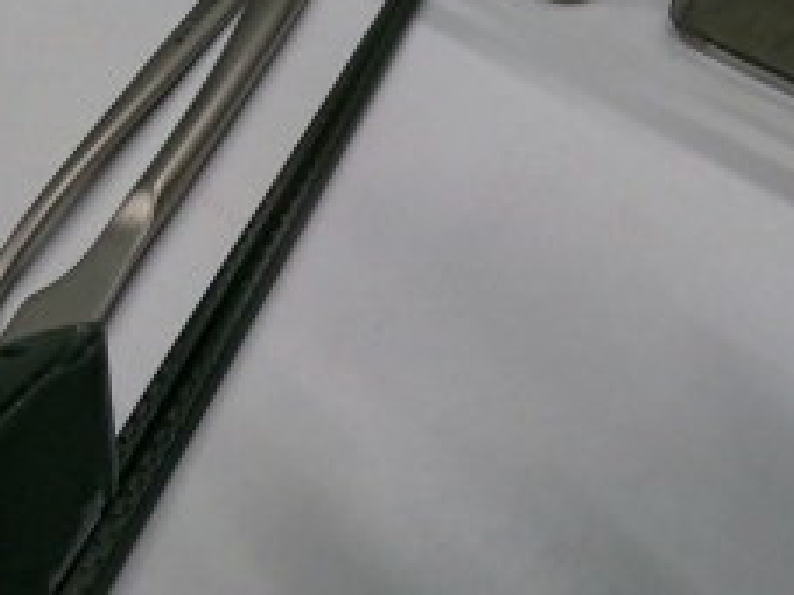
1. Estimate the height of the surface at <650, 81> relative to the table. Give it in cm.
0.0
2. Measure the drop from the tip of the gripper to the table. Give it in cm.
3.6
